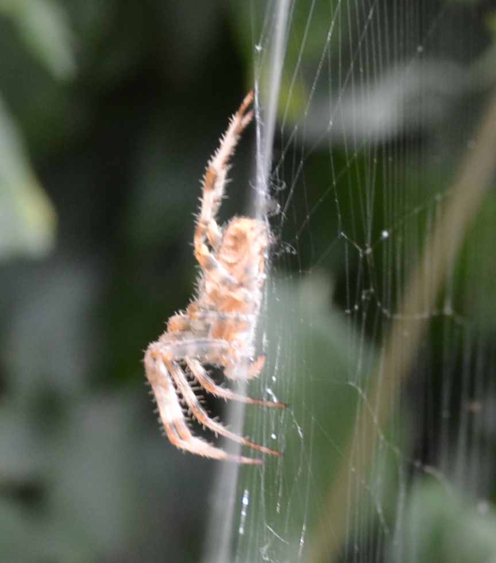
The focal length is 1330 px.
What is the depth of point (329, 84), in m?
0.132
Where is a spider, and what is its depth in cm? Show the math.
Pixel: (214, 316)
Edges: (196, 451), (251, 92)
Apparent size = √((251 - 196)² + (451 - 92)²) = 363 px
Real size ≈ 3.0 cm
Distance from the camera = focal length · real size / apparent size = 1330 · 3.0 / 363 = 11.0 cm
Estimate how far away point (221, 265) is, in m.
0.110
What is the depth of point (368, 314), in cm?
14.4
